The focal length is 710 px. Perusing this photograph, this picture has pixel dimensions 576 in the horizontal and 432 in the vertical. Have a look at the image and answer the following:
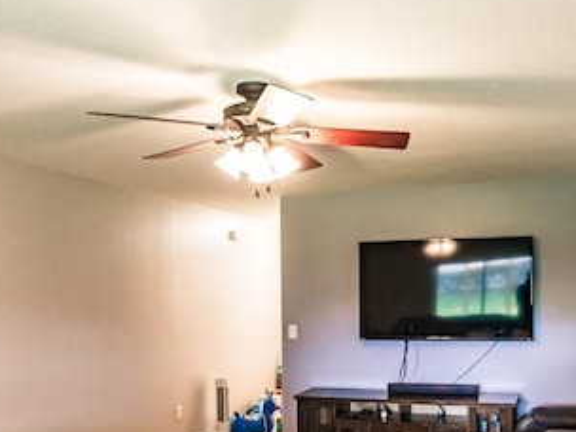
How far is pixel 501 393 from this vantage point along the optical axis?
17.7 ft

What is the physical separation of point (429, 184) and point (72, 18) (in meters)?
3.86

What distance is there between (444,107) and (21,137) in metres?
2.15

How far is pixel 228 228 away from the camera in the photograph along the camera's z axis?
7288 mm

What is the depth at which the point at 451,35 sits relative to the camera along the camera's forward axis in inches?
95.8

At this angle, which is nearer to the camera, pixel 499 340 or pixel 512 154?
pixel 512 154

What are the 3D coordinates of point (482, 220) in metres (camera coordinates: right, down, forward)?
(1.53, 0.05, 5.63)

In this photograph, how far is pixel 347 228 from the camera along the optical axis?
599 centimetres

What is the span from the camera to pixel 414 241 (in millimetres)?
5675

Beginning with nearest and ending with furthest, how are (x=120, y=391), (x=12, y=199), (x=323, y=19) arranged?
(x=323, y=19) → (x=12, y=199) → (x=120, y=391)

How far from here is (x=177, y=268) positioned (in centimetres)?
618

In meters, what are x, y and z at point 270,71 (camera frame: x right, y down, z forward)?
(-0.07, -0.55, 2.78)

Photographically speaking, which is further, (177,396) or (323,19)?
(177,396)

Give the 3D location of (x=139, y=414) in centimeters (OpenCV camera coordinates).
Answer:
(-117, 156, 544)

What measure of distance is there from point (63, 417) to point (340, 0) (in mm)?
3529

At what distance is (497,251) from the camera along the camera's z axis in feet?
17.9

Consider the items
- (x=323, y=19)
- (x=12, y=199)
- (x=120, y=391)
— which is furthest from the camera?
(x=120, y=391)

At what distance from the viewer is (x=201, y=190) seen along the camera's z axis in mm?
5655

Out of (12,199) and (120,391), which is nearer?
(12,199)

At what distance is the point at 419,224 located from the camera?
579 cm

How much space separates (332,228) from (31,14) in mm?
4052

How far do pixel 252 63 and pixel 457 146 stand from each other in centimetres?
190

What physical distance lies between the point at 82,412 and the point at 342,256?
8.04 feet
